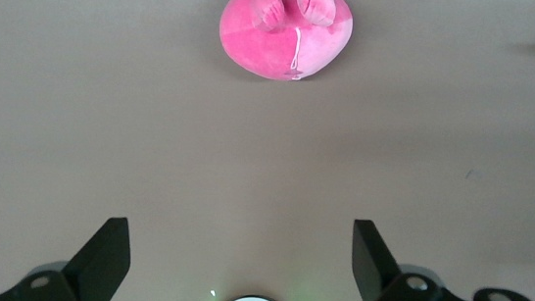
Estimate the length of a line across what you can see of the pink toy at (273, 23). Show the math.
True size ≈ 17.7 cm
Opposite edges: (225, 8), (343, 47)
Size in pixels = √((343 - 225)² + (47 - 8)²) = 124 px
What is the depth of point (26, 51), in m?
0.65
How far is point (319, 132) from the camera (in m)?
0.66
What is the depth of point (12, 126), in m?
0.68
